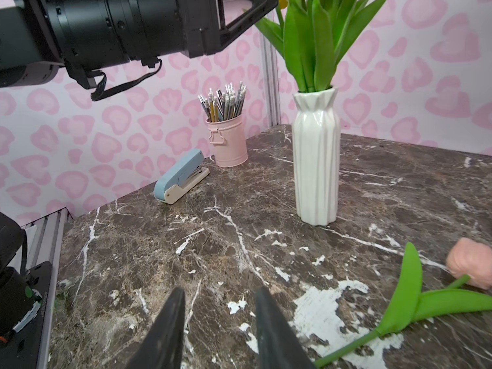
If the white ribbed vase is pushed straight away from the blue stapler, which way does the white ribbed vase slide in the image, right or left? Right
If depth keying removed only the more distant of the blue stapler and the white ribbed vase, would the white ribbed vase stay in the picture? Yes
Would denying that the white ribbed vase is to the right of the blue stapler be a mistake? Yes
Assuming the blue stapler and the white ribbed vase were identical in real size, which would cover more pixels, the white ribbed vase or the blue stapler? The white ribbed vase
